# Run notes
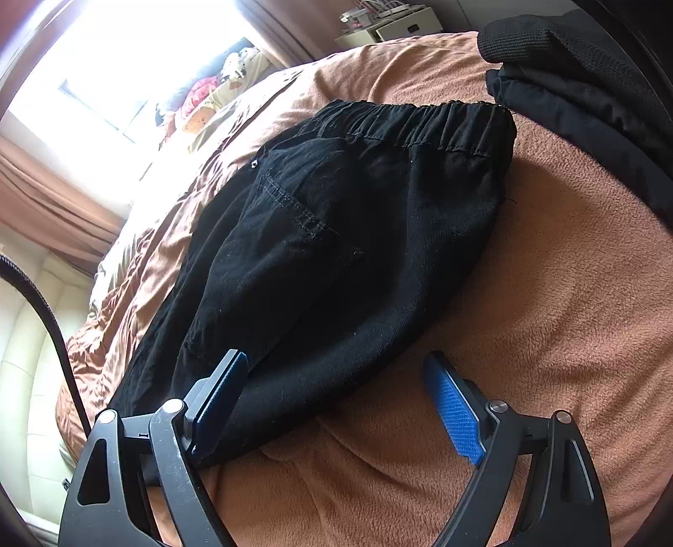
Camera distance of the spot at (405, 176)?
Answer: 14.6 cm.
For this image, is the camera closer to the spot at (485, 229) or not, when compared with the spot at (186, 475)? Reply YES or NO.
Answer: NO.
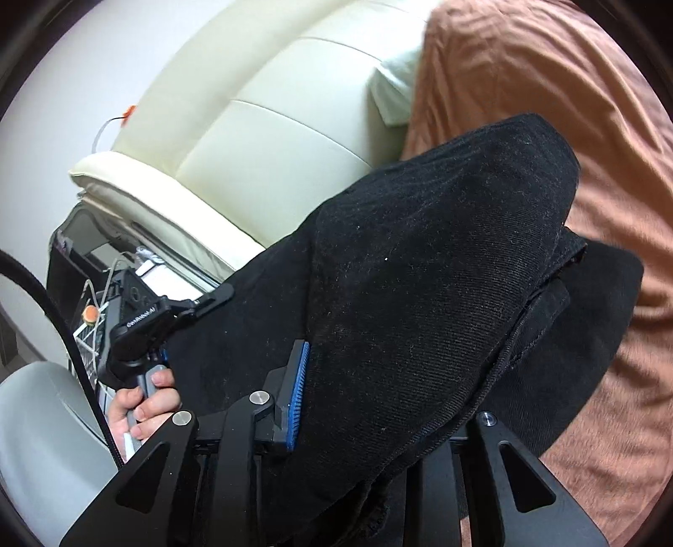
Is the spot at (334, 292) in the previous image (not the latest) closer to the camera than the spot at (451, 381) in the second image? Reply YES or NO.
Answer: NO.
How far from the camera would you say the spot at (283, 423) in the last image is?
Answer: 8.0 cm.
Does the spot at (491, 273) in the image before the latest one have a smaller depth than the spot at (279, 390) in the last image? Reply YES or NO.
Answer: NO.
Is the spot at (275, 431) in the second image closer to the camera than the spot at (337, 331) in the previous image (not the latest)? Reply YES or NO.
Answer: YES.
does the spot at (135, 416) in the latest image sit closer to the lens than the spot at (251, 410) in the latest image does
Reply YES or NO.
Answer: NO.
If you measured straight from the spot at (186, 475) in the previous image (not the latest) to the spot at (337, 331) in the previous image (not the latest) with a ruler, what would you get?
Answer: 9.8 cm.
